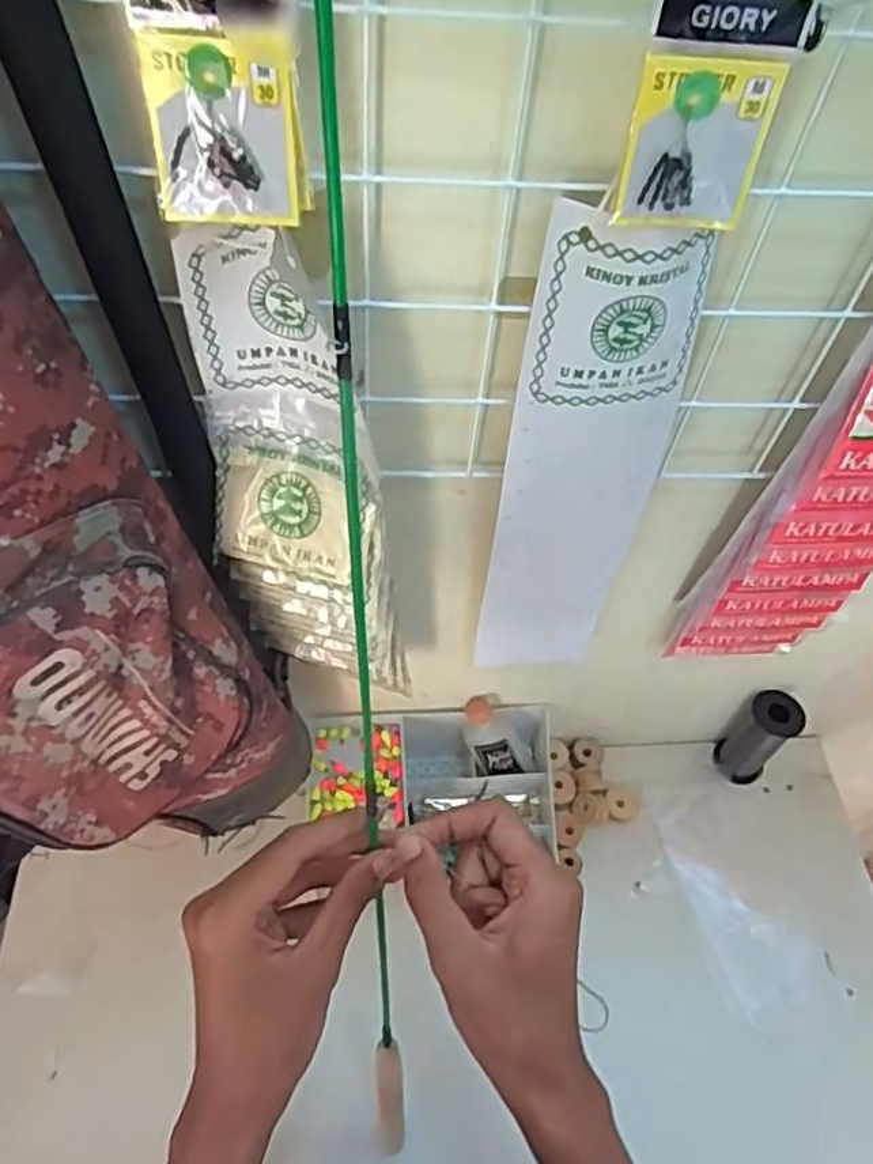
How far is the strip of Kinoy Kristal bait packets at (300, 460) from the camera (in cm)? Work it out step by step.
Edge pixels: (253, 228), (321, 665)
Physical size ≈ 25.2 cm
Apparent size = sqrt((321 - 253)^2 + (665 - 228)^2) = 442 px
Focal length ≈ 780 px
Depth = focal length * physical size / apparent size = 780 * 25.2 / 442 = 44.5 cm
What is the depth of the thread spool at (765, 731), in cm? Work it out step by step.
Edge pixels: (793, 697), (720, 774)
Physical size ≈ 10.7 cm
Apparent size = sqrt((793 - 720)^2 + (774 - 697)^2) = 106 px
Depth = focal length * physical size / apparent size = 780 * 10.7 / 106 = 78.7 cm
